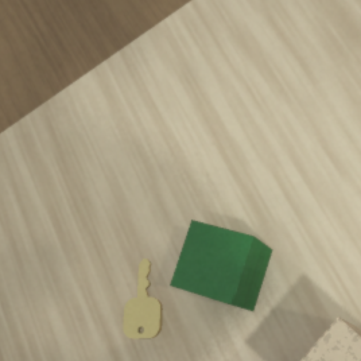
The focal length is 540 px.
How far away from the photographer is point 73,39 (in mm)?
400

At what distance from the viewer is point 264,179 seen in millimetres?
303

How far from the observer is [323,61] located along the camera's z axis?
31.1 cm

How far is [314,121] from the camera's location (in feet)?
0.989

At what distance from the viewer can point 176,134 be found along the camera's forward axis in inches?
13.32
